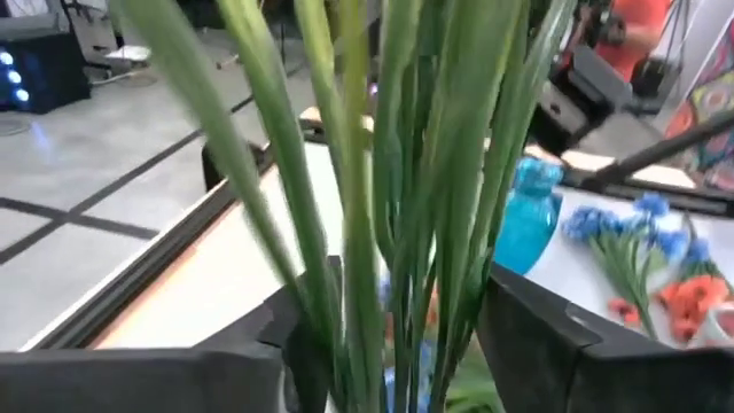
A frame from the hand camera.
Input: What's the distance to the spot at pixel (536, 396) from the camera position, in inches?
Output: 2.8 inches, roughly.
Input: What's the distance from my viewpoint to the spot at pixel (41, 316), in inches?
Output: Approximately 51.9 inches.
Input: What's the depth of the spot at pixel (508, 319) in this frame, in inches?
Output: That's 3.1 inches.
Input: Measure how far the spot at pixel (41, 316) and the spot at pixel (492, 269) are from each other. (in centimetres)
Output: Looks like 175.9 centimetres.
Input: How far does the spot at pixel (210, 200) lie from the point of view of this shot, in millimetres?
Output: Depth: 474 millimetres.
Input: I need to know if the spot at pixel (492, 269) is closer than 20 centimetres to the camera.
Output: yes
